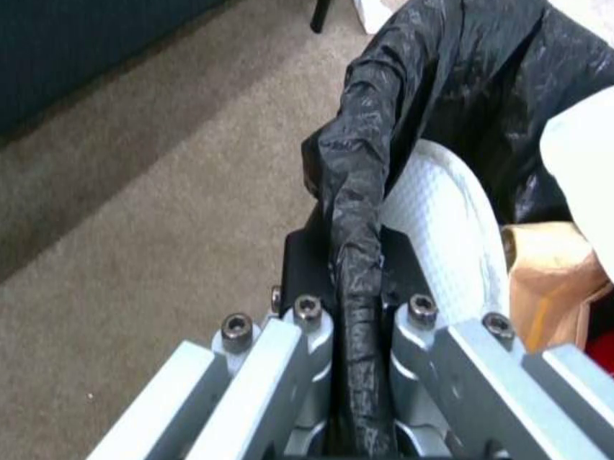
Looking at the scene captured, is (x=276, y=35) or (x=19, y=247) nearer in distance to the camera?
(x=19, y=247)

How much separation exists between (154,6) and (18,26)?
0.113m

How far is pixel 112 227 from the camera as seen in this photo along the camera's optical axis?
1.515ft

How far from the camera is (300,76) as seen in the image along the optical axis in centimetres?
65.9

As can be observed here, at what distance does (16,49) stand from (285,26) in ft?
1.673

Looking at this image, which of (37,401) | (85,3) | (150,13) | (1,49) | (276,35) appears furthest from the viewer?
(276,35)

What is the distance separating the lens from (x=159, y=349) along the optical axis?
432 mm

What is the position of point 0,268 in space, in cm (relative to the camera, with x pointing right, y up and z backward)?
(-35.5, -3.4, -40.6)

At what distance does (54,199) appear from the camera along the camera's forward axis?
45.0 cm

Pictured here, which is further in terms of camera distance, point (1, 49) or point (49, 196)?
point (49, 196)

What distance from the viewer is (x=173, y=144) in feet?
1.736

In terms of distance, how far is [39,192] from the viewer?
17.61 inches

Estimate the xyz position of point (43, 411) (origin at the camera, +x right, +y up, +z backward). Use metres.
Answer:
(-0.282, -0.146, -0.377)

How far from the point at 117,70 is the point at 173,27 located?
0.239 m

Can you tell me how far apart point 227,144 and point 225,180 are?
0.050m

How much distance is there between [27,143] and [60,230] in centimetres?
10.6

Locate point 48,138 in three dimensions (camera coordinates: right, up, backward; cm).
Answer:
(-34.8, 9.3, -47.2)

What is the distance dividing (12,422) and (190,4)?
37.4 centimetres

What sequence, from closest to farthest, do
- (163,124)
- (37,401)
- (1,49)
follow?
1. (1,49)
2. (37,401)
3. (163,124)

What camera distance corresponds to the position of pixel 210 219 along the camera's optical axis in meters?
0.509

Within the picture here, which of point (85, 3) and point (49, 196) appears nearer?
point (85, 3)

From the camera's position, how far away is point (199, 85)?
1.903ft

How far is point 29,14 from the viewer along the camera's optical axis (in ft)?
0.800
